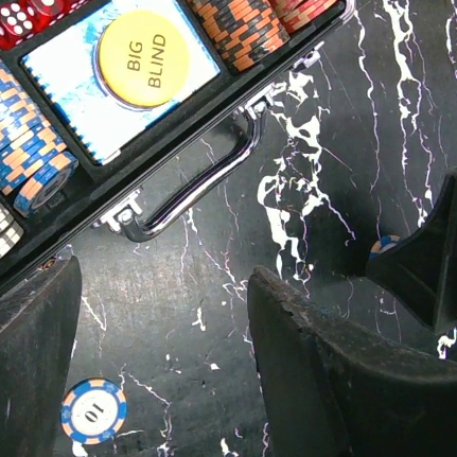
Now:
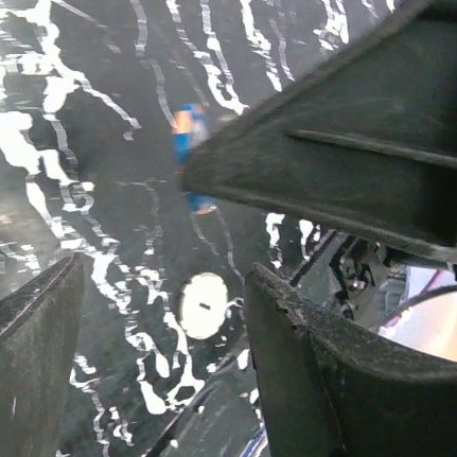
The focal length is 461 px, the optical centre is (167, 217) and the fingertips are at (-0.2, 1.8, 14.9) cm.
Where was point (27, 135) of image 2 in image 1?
[284, 225]
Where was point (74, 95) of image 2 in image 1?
[319, 208]
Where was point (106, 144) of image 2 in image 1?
[329, 244]
